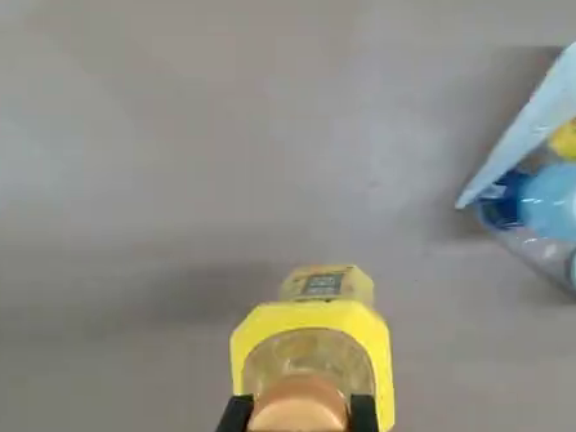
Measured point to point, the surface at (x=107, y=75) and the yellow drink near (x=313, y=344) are 52 centimetres apart.
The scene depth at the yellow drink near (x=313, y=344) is 17 centimetres.
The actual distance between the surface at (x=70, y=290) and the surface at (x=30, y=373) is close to 11 centimetres.
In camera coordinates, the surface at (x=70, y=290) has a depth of 61 centimetres.
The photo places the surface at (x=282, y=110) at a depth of 59 centimetres.
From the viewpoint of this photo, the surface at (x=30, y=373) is 62 centimetres away.
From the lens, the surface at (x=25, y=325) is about 61 centimetres away.
